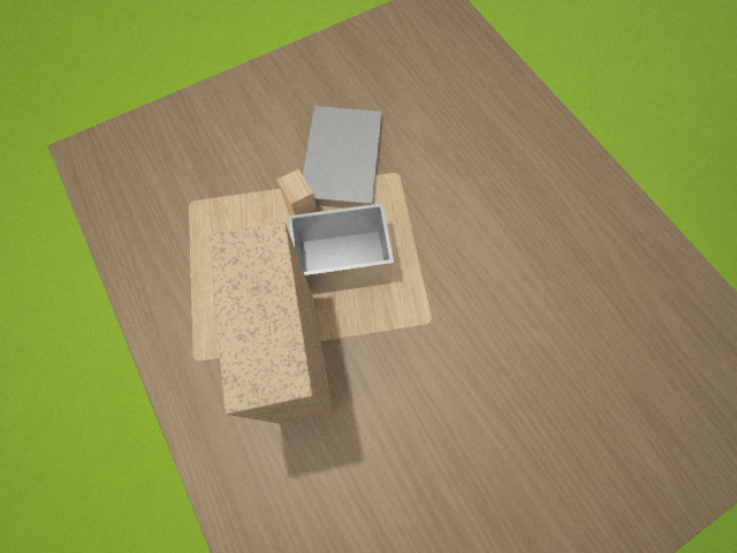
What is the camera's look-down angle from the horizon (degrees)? 70°
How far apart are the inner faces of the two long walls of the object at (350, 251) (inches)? 3.3 inches
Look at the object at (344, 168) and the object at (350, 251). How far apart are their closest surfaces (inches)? 1.5 inches
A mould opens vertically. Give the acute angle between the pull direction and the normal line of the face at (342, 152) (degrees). 0°
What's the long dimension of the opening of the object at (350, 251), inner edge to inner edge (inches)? 5.0 inches
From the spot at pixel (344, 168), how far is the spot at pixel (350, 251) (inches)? 5.7 inches
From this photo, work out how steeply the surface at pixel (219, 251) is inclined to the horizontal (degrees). 0°
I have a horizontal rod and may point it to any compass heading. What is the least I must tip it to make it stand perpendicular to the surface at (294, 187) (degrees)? 90°
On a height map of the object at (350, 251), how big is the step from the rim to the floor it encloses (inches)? 3.2 inches
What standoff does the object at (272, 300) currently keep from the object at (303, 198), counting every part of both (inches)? 4.1 inches
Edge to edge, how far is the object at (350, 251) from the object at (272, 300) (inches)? 0.2 inches
